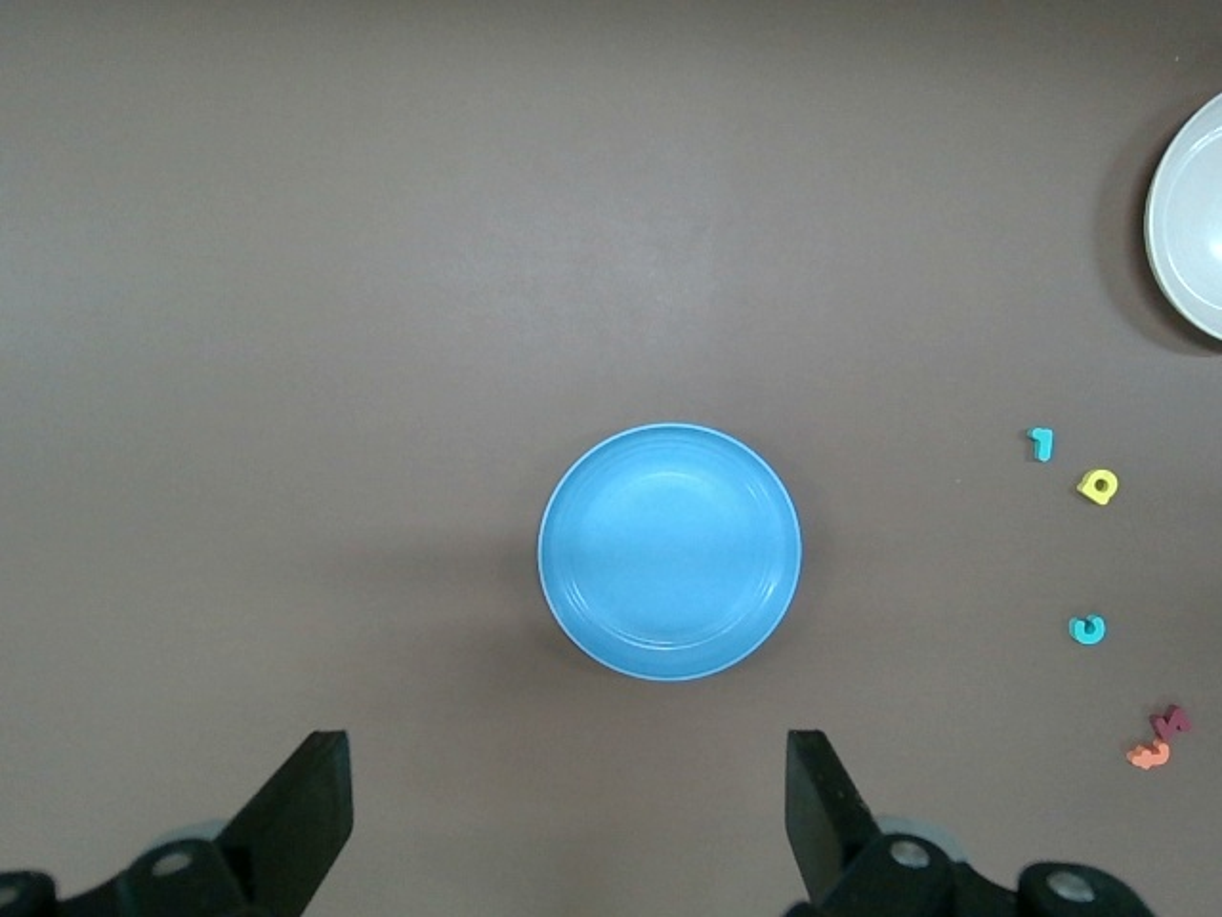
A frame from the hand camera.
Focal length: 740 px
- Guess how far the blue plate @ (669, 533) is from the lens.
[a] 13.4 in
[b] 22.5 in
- b
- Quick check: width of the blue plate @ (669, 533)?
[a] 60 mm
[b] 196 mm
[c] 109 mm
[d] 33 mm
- b
